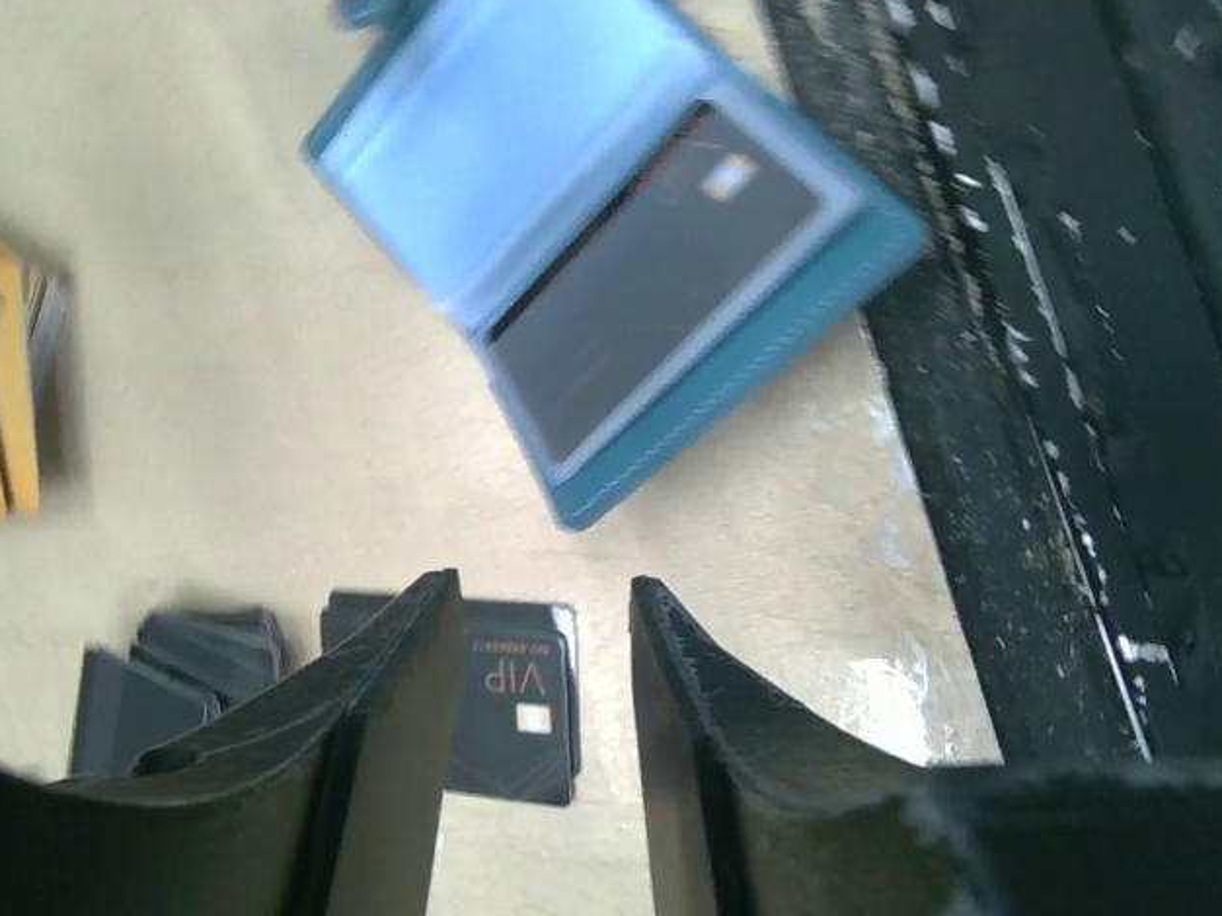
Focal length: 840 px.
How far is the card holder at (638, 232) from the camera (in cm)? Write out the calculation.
Physical size ≈ 10.0 cm
Opposite edges: (428, 291), (722, 53)
Size in the image = sqrt((722 - 428)^2 + (291 - 53)^2) = 378 px
Distance = focal length * physical size / size in the image = 840 * 10.0 / 378 = 22.2 cm
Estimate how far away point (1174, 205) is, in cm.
18.4
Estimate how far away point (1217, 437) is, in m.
0.187
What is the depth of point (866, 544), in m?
0.218
